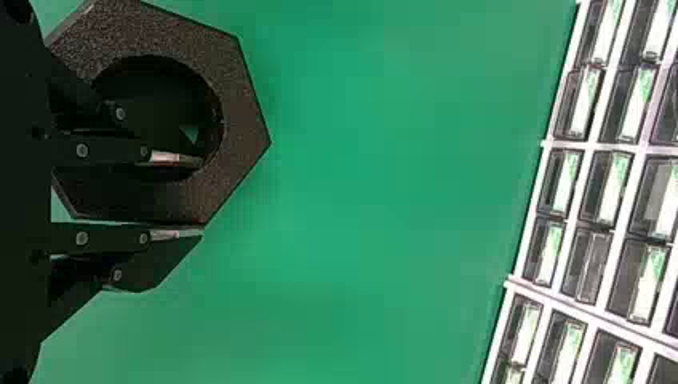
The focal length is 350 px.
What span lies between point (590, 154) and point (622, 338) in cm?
17.9

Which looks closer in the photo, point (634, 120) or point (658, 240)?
point (658, 240)

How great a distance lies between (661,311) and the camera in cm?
29.8

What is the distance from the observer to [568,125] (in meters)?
0.37

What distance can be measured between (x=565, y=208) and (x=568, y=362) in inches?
6.19

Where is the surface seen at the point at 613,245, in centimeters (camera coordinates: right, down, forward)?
(26.5, 4.9, 33.1)

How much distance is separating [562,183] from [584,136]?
0.174 feet

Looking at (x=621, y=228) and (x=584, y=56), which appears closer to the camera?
(x=621, y=228)

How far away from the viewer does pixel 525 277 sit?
15.40 inches

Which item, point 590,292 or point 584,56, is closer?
point 590,292

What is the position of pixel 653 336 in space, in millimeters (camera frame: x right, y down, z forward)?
(273, 124, 299)

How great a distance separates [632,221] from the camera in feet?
1.05

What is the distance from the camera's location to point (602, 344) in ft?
1.07

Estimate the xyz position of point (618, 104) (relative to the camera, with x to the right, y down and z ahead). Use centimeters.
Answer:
(27.6, -9.0, 34.0)

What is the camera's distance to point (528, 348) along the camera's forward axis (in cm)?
38.2

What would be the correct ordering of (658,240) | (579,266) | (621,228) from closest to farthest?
1. (658,240)
2. (621,228)
3. (579,266)

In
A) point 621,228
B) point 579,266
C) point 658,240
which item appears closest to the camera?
point 658,240

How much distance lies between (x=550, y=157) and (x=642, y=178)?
84 mm

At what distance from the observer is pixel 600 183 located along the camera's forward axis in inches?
13.58

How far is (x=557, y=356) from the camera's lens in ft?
1.17

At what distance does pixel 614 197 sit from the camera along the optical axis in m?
0.33

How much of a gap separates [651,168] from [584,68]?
0.13 metres

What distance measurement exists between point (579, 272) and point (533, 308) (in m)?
0.06
